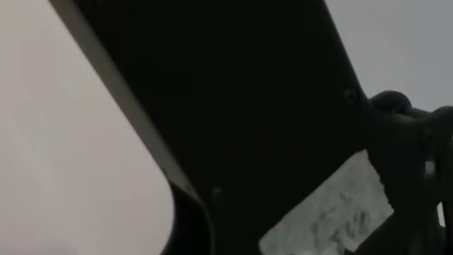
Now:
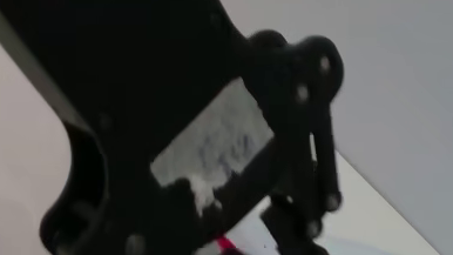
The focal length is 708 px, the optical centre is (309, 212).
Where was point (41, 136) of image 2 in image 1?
[105, 163]
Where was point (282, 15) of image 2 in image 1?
hidden
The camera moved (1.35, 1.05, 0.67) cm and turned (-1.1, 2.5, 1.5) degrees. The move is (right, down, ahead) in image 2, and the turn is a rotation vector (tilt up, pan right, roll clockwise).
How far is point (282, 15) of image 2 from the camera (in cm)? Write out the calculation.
Same point in image 1: hidden, so can't triangulate
Depth: about 58.7 cm
